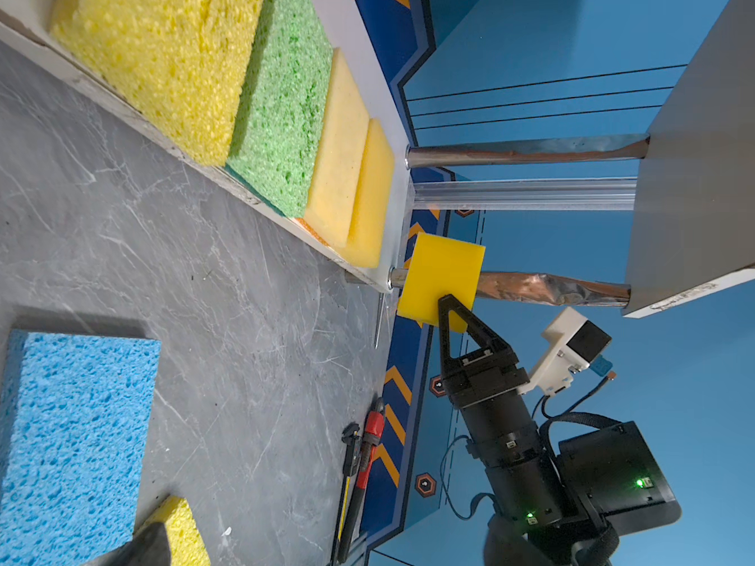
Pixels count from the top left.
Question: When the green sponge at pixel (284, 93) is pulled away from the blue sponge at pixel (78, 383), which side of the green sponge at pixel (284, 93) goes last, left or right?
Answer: left

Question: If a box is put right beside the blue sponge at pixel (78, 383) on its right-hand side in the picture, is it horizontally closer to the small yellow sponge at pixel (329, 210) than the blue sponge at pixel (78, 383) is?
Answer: yes

